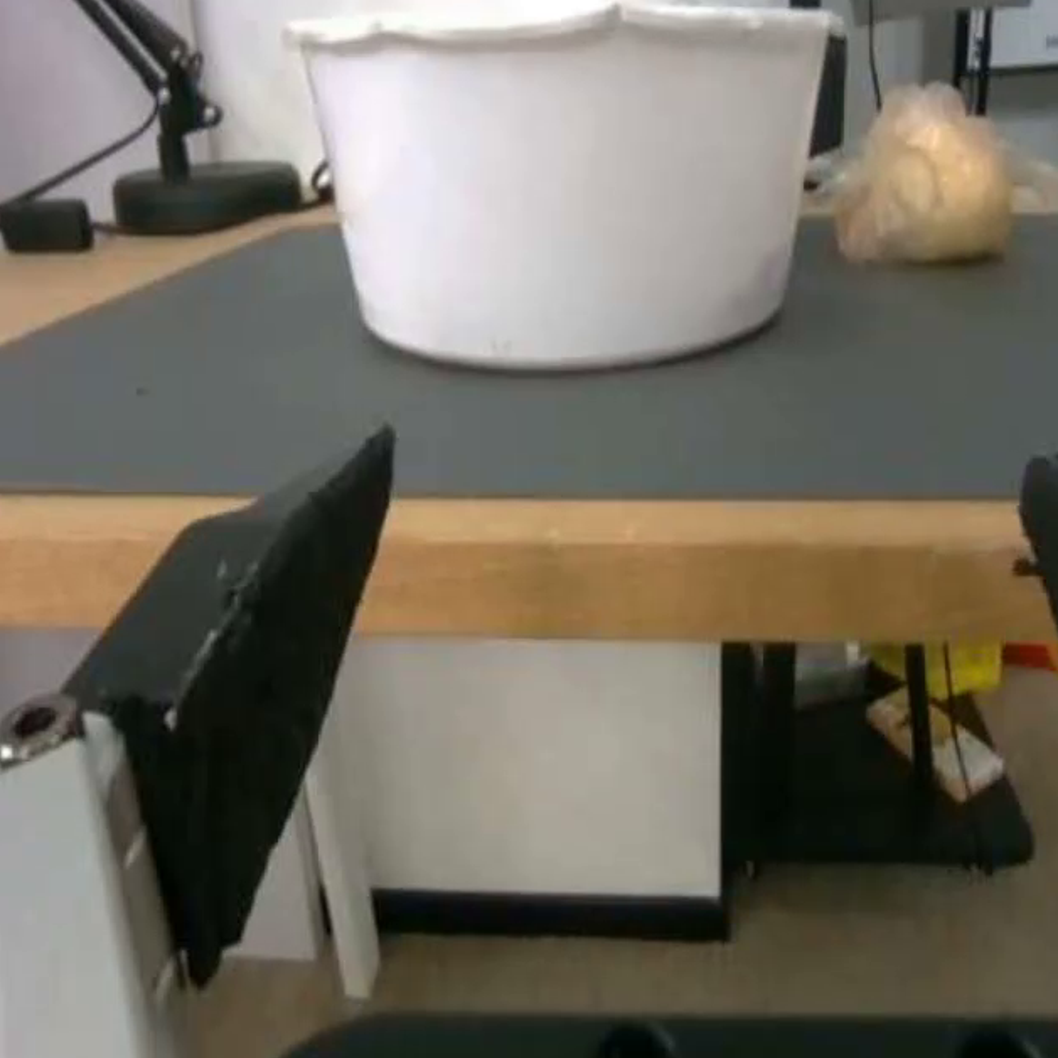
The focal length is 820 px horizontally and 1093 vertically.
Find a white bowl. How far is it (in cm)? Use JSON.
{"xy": [566, 189], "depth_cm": 27.9}
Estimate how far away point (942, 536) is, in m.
0.21
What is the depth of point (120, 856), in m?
0.07
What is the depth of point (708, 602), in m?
0.21
